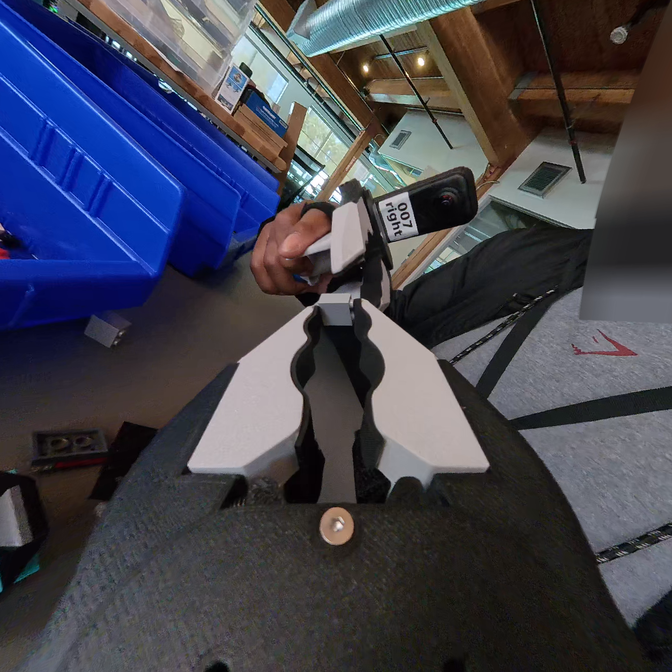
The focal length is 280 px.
Of the spot at column 470, row 0 and the spot at column 134, row 314, the one farther from the camera is the spot at column 470, row 0.
The spot at column 25, row 655 lies at roughly 8.4 centimetres from the camera.
The depth at the spot at column 271, row 382 is 8.6 centimetres.
Relative to the camera, the spot at column 611, row 524 is deeper than the spot at column 385, row 567 by 14.3 centimetres.
